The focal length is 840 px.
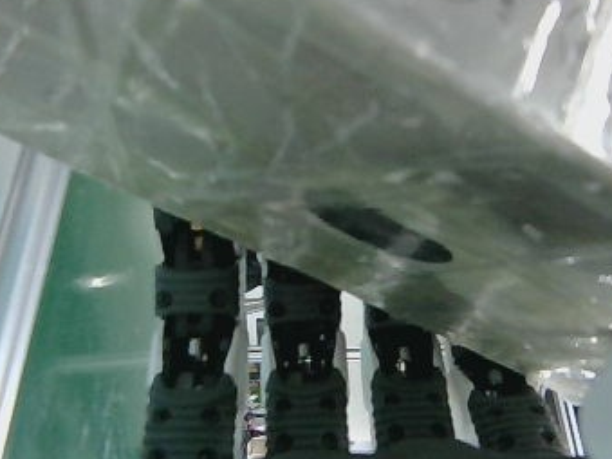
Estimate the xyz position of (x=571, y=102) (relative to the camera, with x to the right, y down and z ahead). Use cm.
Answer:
(3.2, -1.5, 10.0)

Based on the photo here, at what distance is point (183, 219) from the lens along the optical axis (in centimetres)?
15.7

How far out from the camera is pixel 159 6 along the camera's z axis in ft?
0.31

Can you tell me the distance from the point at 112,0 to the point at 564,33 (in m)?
0.05

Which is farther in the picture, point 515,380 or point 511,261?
point 515,380

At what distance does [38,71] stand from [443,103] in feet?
0.18

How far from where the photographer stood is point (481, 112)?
0.10 m

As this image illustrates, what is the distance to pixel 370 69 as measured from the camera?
9.5 centimetres

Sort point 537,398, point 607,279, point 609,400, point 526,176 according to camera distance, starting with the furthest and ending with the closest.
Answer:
point 537,398
point 607,279
point 526,176
point 609,400

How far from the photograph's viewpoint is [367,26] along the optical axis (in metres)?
0.09

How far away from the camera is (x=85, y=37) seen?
104 millimetres

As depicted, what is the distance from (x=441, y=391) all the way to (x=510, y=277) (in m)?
0.04

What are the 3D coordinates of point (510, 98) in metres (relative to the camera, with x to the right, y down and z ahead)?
(0.024, -0.015, 0.096)

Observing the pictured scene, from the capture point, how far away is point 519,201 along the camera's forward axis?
0.368 feet

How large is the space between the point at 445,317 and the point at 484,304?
10 millimetres

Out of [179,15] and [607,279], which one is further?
[607,279]

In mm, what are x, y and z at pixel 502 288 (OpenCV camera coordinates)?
(33, 10, 138)

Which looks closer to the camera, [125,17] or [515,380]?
[125,17]

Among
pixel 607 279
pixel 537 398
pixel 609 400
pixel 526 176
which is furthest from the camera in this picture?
pixel 537 398

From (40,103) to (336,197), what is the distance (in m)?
0.04

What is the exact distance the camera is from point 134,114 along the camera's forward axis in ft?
0.39

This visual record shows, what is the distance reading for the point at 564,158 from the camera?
10.1cm
